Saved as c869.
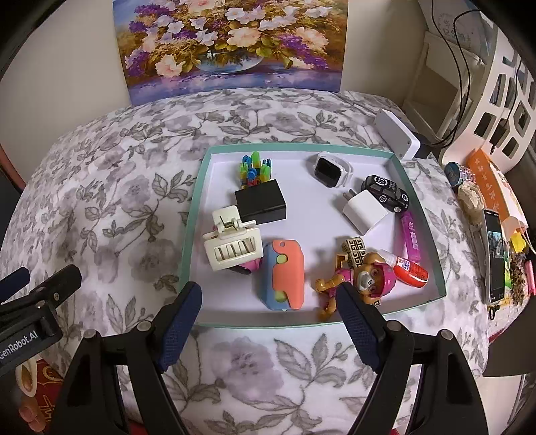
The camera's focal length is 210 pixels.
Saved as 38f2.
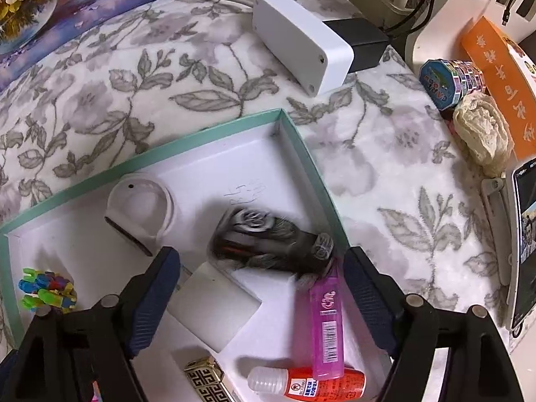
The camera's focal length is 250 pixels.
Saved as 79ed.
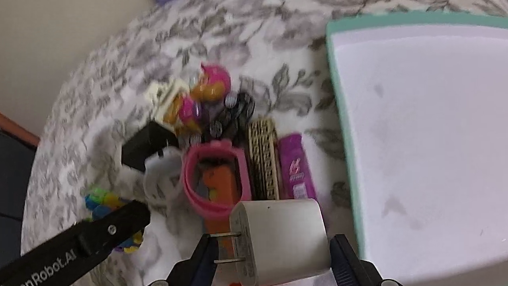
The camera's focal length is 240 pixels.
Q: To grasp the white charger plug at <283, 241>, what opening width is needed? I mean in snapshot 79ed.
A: 4.6 cm.
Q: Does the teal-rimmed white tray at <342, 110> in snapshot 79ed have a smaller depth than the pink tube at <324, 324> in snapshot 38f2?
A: No.
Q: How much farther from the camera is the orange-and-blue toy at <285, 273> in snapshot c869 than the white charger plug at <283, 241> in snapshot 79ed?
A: 8.3 cm.
